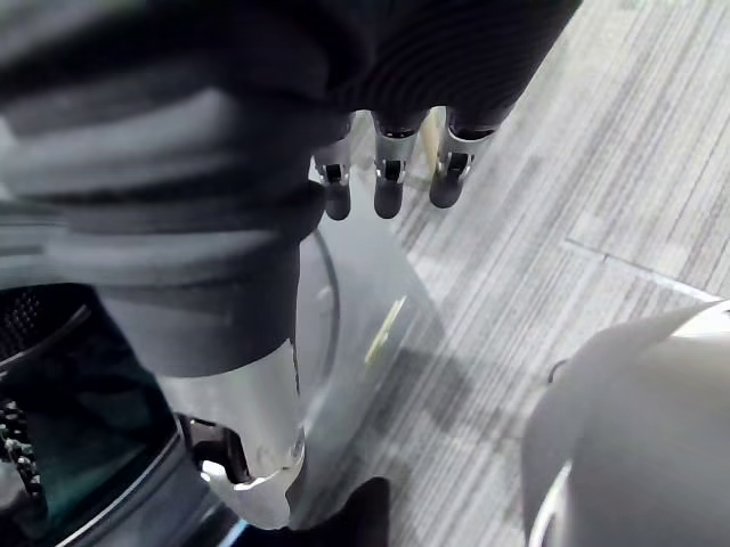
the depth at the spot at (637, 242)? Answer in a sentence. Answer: It's 500 mm away.
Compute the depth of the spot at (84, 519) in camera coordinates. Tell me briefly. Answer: 260 mm from the camera.
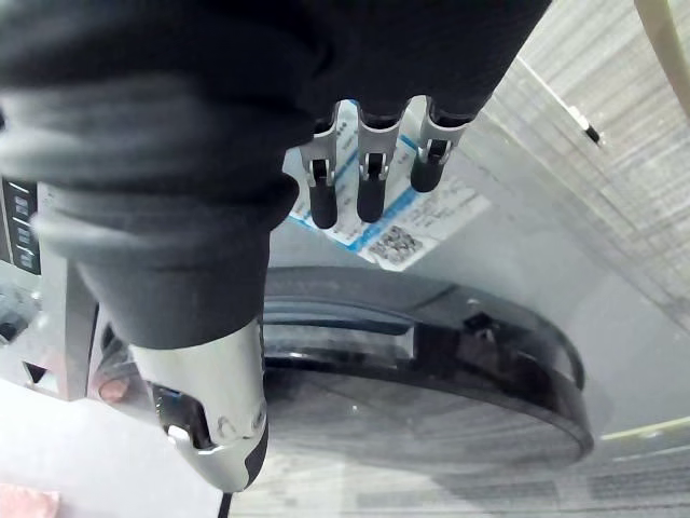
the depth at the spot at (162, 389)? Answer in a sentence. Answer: It's 63 mm away.
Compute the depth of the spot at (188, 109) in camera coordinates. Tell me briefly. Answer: 44 mm from the camera.
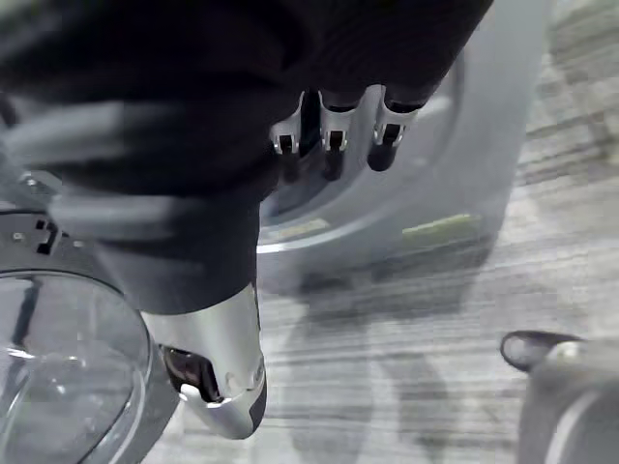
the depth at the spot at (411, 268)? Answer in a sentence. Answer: It's 564 mm away.
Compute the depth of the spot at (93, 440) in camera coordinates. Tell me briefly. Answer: 339 mm from the camera.
